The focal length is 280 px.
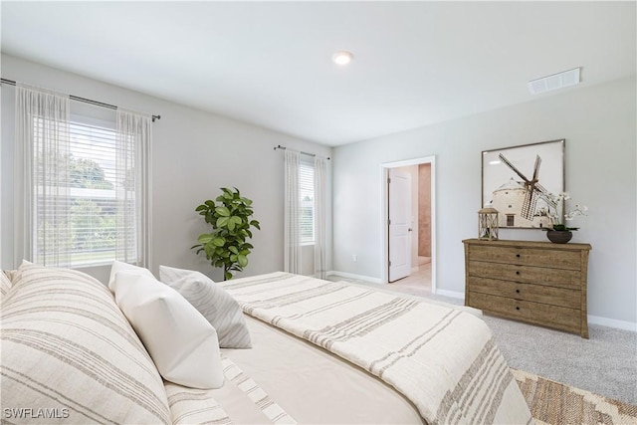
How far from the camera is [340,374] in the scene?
1.00 metres

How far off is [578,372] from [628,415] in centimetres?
48

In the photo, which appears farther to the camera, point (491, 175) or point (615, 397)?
point (491, 175)

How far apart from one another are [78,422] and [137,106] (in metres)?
3.50

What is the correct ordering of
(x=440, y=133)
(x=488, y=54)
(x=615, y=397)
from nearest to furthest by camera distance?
(x=615, y=397) → (x=488, y=54) → (x=440, y=133)

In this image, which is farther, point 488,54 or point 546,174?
point 546,174

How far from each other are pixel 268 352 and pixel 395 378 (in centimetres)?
53

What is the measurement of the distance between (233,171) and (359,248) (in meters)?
2.68

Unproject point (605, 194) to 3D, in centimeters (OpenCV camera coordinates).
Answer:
(308, -19, 298)

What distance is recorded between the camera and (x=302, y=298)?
1.85 metres

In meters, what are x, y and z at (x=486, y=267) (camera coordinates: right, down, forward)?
(1.98, 0.65, 3.28)

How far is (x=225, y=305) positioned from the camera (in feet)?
4.03

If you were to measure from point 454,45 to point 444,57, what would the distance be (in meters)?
0.18

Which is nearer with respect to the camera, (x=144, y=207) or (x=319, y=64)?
(x=319, y=64)

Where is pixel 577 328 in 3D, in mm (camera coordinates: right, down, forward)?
(2525, 1134, 2703)

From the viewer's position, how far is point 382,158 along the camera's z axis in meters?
4.87

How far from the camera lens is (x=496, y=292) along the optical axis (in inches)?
126

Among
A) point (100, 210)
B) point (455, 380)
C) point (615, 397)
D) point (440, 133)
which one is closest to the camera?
point (455, 380)

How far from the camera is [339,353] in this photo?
3.56 feet

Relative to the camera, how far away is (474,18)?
198cm

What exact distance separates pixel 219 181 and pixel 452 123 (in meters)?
3.47

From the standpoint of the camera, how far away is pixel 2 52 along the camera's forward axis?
2.40 m

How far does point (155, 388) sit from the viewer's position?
27.2 inches
